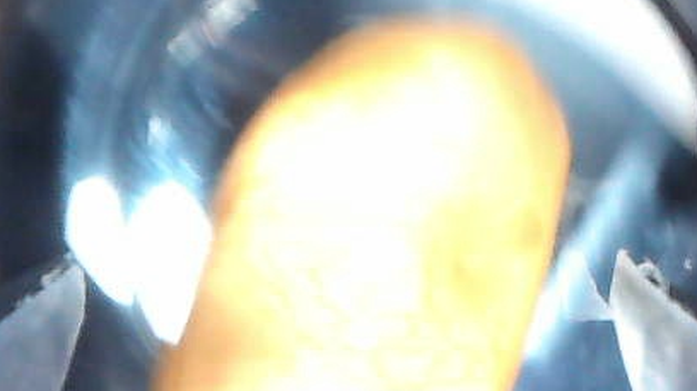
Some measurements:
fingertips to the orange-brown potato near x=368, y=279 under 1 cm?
no
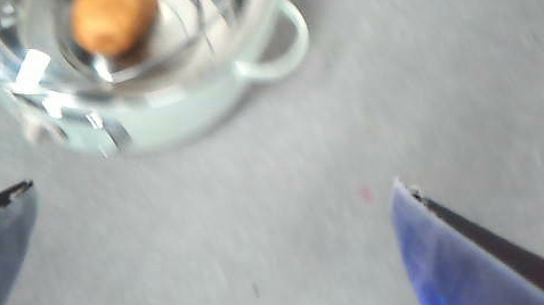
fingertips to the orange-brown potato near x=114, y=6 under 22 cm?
no
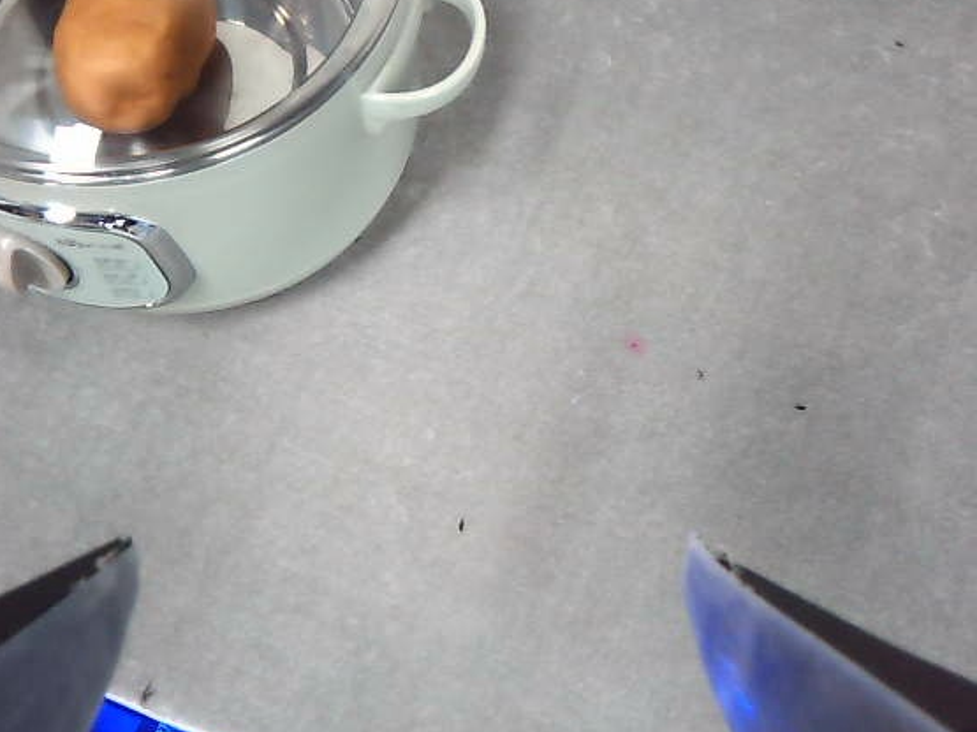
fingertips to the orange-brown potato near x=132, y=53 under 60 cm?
yes
